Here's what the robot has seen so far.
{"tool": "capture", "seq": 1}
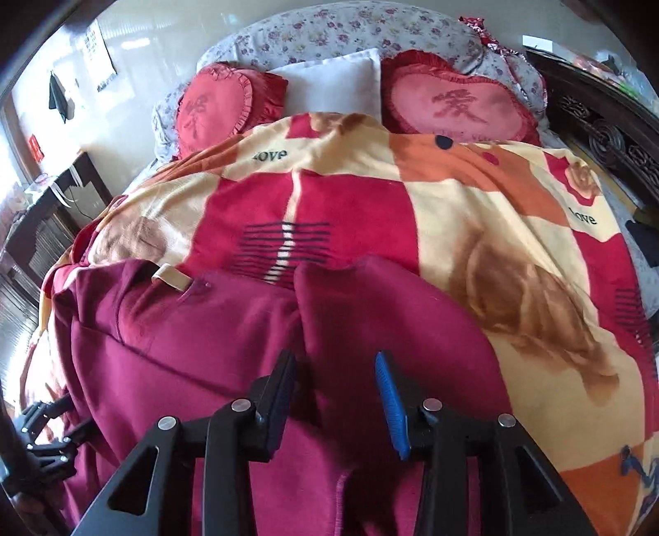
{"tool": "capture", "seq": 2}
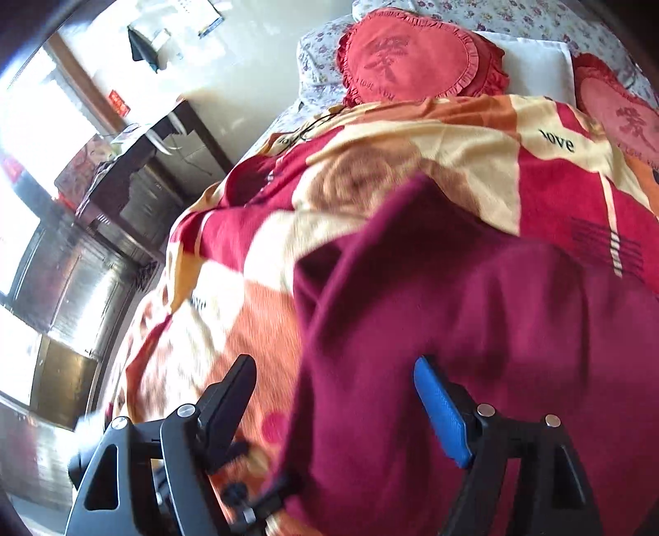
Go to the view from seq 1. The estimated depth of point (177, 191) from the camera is 30 centimeters.
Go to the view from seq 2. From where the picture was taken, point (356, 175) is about 25 centimeters away.
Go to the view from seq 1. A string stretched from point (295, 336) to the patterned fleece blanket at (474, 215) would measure 21 centimeters.
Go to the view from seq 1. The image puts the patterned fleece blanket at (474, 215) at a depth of 22 centimeters.
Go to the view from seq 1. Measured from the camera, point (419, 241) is 21 centimeters away.
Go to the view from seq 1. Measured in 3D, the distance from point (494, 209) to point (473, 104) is 41 centimeters.
